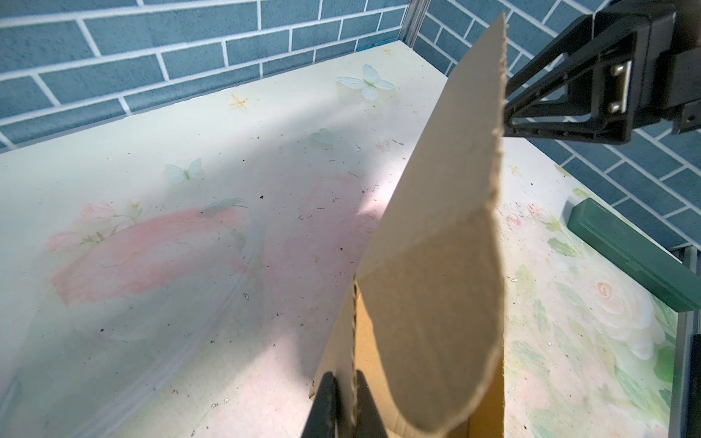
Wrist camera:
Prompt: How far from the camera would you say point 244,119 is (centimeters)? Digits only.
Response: 37.1

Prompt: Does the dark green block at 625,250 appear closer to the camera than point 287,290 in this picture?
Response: nope

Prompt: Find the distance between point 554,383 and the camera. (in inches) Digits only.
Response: 11.3

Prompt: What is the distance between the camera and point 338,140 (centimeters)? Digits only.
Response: 39.6

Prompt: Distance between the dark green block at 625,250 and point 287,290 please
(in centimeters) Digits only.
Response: 52.3

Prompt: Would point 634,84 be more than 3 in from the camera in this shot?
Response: yep

